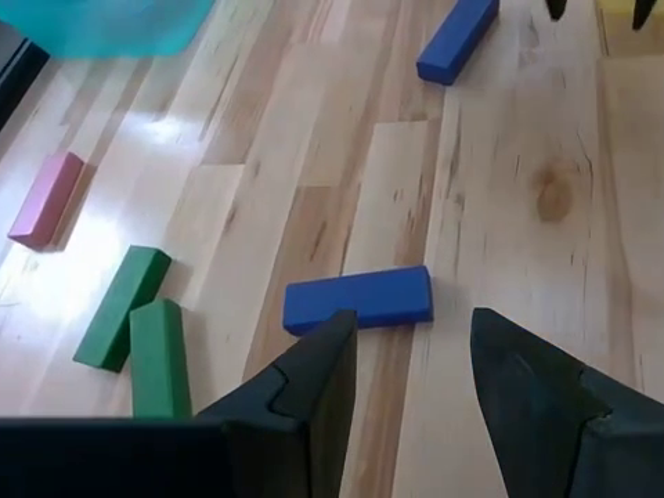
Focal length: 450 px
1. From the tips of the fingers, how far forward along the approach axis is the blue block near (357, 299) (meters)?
It's 0.105 meters.
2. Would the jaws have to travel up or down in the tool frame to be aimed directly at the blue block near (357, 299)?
It's down in the gripper's frame.
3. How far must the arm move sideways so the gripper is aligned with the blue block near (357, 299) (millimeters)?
That's 21 millimeters left.
